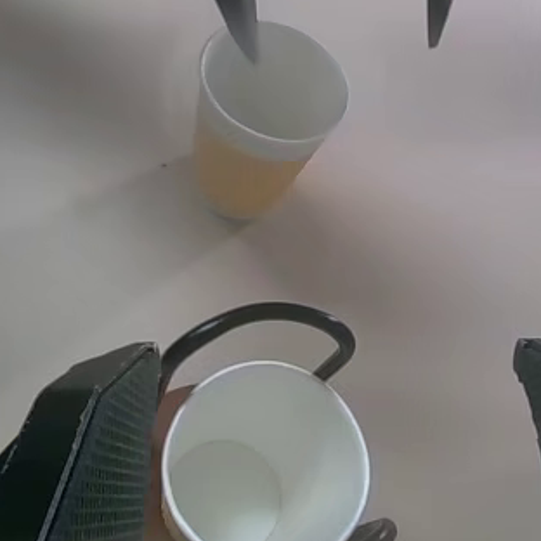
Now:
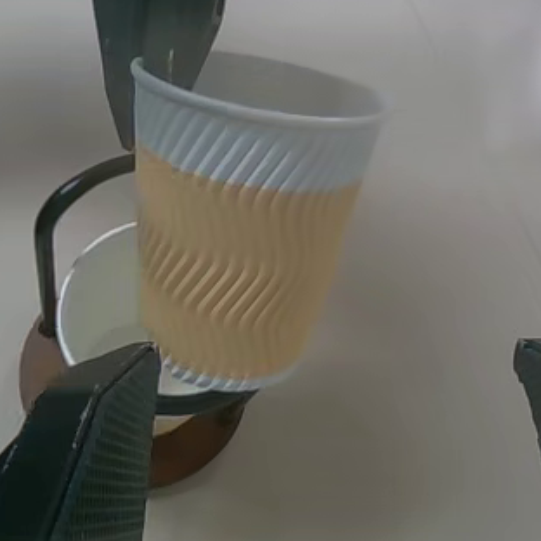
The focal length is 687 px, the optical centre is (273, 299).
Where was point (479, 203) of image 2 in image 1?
out of view
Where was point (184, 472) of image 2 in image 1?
out of view
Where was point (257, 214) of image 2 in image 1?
moved
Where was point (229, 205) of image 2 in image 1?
moved
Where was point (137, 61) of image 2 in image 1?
moved
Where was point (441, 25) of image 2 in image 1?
out of view
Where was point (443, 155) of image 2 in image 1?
out of view
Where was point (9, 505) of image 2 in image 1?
on the gripper
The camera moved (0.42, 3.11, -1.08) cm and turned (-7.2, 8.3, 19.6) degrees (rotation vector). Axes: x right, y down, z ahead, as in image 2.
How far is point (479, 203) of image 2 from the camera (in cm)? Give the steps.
Match in image 1: out of view, so can't triangulate
Estimated depth ≈ 43.1 cm
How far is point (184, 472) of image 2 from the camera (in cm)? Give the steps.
Match in image 1: out of view, so can't triangulate
Estimated depth ≈ 31.1 cm
